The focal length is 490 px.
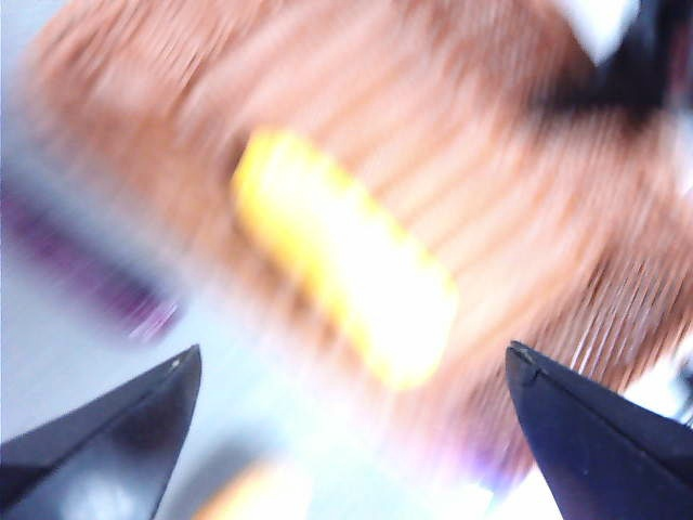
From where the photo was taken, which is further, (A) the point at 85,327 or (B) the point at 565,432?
(A) the point at 85,327

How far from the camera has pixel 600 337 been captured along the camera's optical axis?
12.41 inches

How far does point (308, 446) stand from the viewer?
0.348 meters

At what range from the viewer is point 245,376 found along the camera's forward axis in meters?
0.344

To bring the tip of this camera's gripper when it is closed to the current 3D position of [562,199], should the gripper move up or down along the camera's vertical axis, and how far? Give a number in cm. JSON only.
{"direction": "up", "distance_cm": 6.6}

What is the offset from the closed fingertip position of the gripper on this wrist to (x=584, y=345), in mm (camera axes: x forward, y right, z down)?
(186, 148, 28)

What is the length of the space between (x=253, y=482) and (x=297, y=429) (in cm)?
4.3

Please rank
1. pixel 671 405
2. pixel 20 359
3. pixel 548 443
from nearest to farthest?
pixel 548 443, pixel 20 359, pixel 671 405

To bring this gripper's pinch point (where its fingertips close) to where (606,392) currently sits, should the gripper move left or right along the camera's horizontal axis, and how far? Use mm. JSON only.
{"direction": "right", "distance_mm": 51}

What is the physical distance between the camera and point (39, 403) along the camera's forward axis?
0.299 meters

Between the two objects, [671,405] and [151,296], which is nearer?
[151,296]

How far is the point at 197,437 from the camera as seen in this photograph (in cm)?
32.6

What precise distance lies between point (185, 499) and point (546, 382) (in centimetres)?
28.3

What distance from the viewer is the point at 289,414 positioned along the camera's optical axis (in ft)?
1.142

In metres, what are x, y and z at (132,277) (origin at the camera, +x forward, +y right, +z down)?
(0.304, -0.137, 0.011)

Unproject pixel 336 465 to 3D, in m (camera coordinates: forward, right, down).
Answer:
(0.351, -0.013, 0.146)

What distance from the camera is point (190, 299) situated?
1.119ft

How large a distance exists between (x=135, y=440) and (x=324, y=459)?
0.272 m

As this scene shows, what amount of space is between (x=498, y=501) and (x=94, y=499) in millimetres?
363

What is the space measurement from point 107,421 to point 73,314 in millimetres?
262

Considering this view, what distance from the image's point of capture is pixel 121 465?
95 millimetres

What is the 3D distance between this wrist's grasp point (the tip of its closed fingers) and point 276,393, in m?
0.232

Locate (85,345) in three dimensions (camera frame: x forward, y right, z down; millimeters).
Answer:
(315, -171, 54)

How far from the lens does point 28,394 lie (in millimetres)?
299

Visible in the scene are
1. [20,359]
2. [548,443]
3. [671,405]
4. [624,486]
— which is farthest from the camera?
[671,405]
